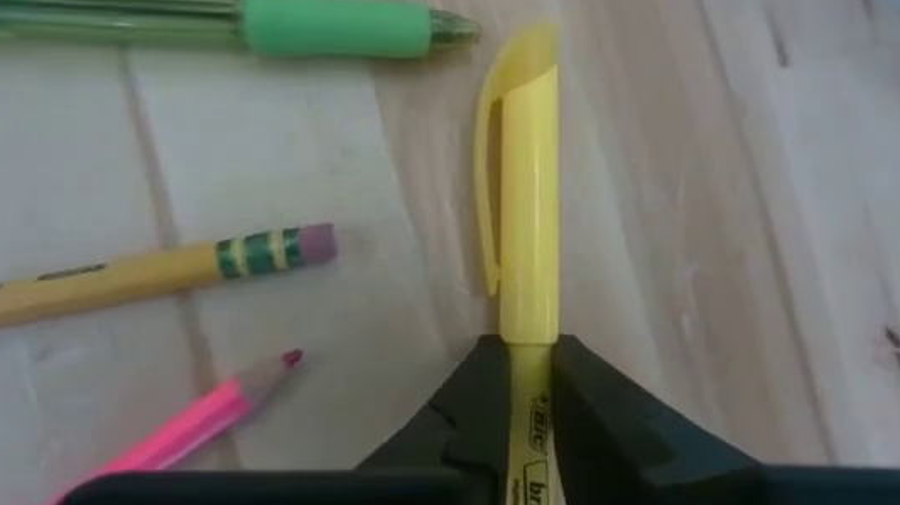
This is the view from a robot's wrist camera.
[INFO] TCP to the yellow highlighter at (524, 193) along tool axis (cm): 0.5
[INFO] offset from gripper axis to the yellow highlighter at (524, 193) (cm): left: 0.1, up: 3.2
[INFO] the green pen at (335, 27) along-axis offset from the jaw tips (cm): 1.4
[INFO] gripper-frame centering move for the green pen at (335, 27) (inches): left: 1.4, up: 2.4
